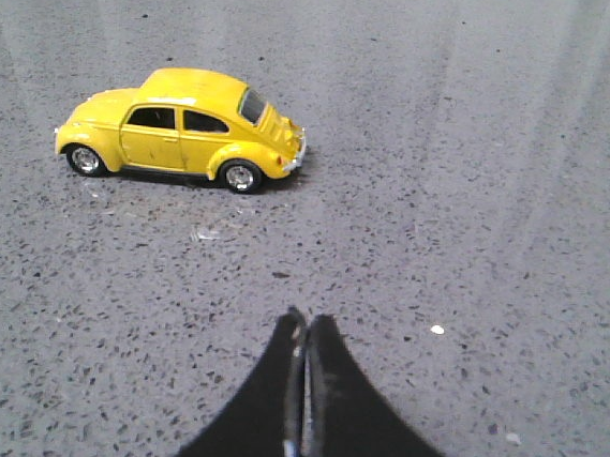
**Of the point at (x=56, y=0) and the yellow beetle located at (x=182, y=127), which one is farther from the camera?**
The point at (x=56, y=0).

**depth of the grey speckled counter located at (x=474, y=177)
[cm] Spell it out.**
Twenty-five centimetres.

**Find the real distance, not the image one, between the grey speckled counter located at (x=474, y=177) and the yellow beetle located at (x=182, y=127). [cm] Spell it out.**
Fourteen centimetres.

